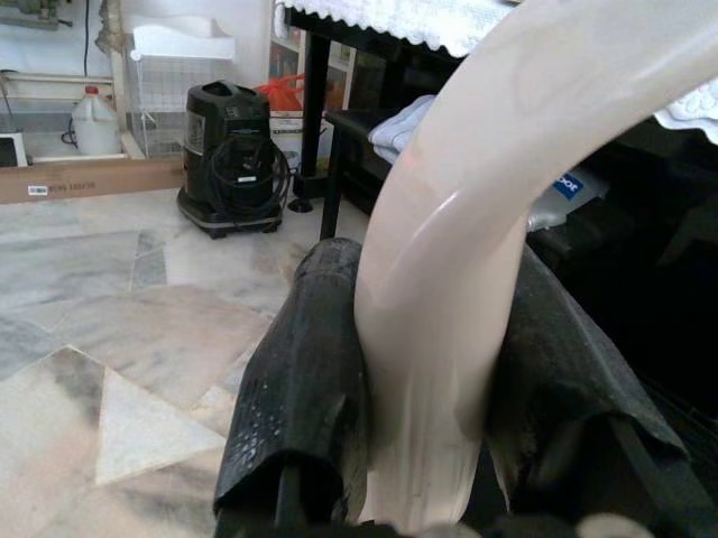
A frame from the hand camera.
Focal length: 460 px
Given pixel (56,344) and pixel (353,346), return the one farther from the camera.
pixel (56,344)
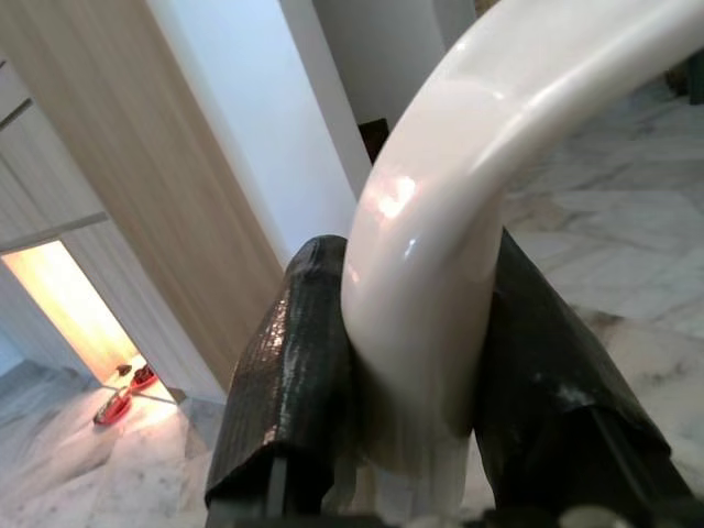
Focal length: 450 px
Given pixel (685,364) and pixel (562,47), return the one farther from the camera.
pixel (685,364)
